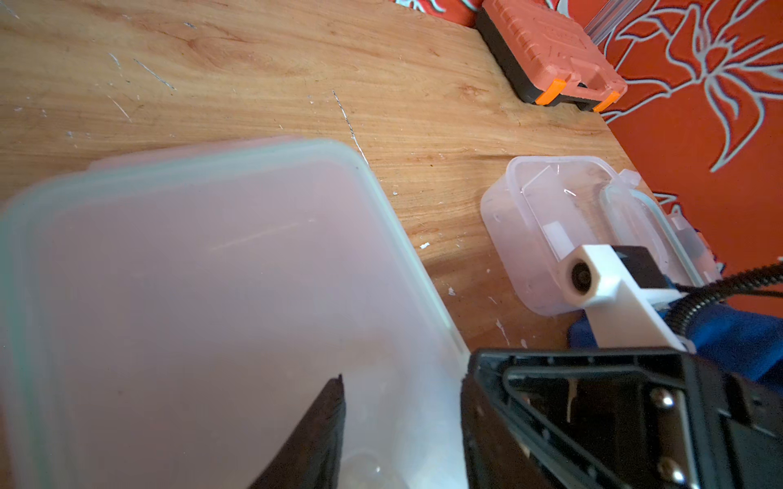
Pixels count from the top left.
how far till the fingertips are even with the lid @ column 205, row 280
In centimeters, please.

7.2

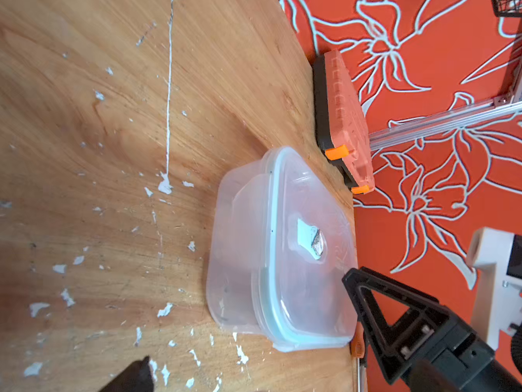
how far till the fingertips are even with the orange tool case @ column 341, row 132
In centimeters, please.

40.5

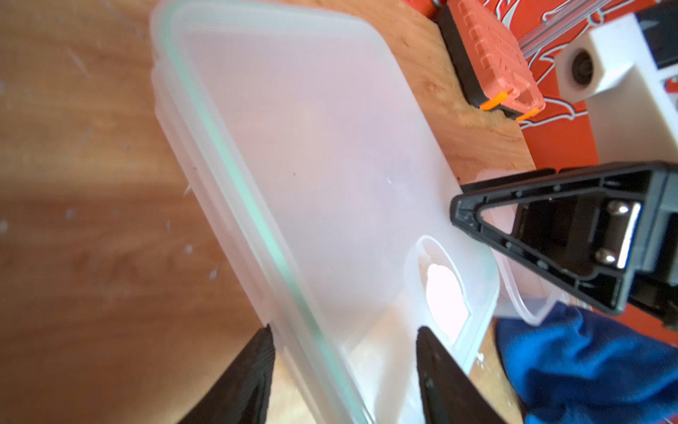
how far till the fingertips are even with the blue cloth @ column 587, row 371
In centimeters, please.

7.2

